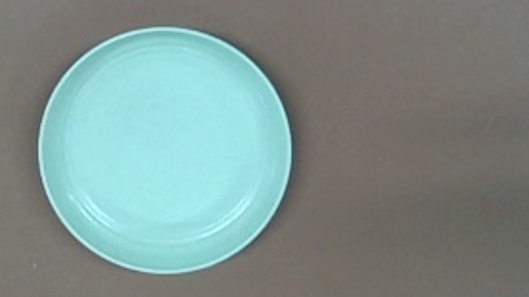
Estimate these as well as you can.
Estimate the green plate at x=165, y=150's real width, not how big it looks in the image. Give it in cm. roughly 20.0cm
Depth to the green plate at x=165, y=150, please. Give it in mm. Maybe 600mm.
